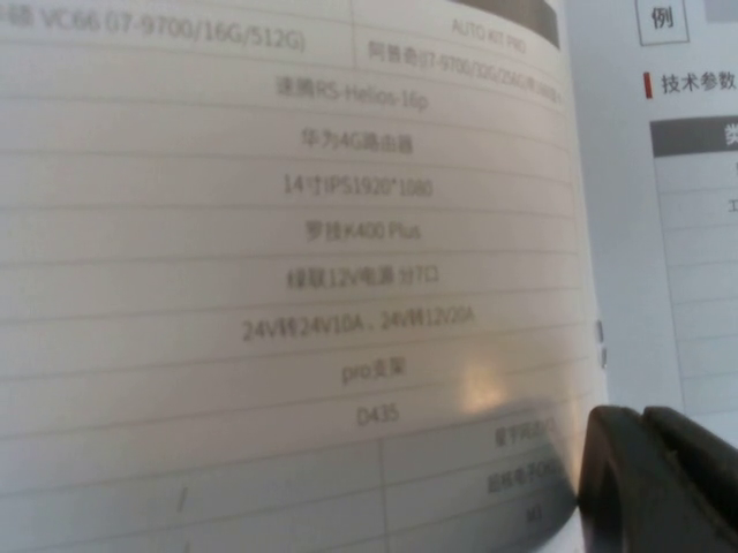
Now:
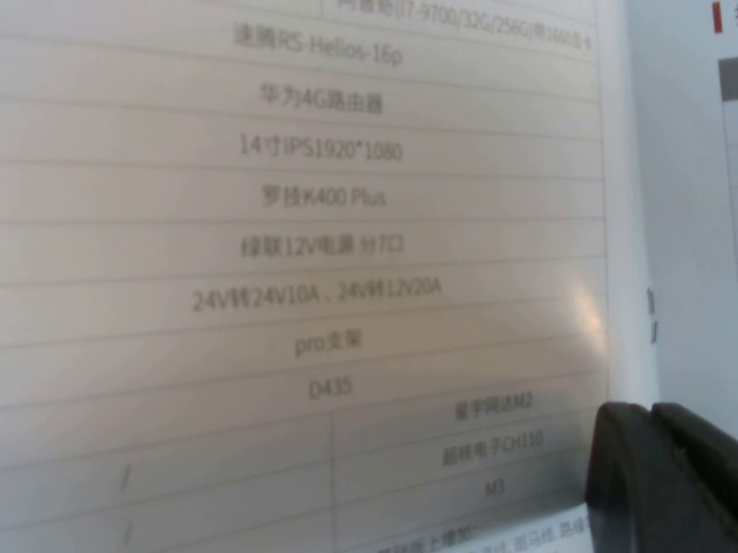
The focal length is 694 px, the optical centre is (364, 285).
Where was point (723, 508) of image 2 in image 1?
on the gripper
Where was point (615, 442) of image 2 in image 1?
on the gripper
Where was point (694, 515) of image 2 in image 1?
on the gripper
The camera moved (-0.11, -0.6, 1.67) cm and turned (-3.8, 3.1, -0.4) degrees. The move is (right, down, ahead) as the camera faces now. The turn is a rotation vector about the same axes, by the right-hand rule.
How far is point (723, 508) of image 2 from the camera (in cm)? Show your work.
Match in image 1: it moves with the camera, so can't triangulate
Estimated depth ≈ 8.0 cm
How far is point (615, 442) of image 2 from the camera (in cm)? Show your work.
Match in image 1: it moves with the camera, so can't triangulate
Estimated depth ≈ 10.0 cm
